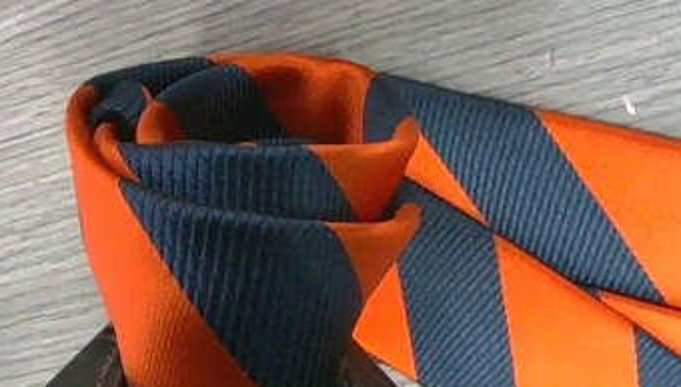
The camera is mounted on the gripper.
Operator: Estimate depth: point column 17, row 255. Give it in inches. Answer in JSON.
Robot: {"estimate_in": 7.3}
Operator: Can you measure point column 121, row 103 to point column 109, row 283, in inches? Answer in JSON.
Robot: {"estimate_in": 1.2}
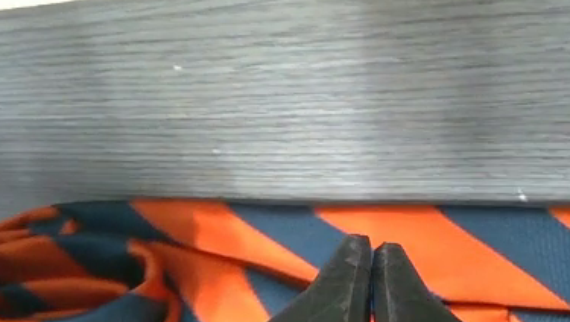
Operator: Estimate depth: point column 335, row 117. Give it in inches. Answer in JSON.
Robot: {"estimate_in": 6.8}
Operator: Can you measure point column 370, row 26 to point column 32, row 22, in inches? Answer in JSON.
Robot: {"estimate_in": 4.0}
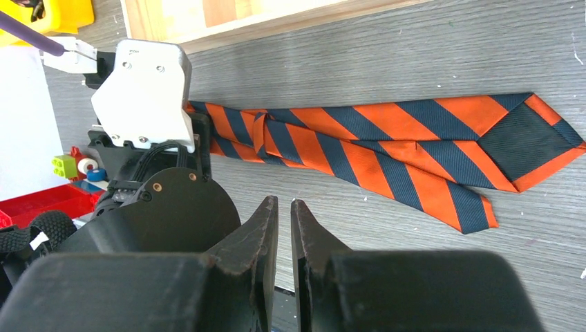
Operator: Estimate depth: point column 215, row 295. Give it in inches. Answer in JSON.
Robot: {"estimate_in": 1.7}
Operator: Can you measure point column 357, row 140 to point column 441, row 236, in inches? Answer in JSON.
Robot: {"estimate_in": 4.2}
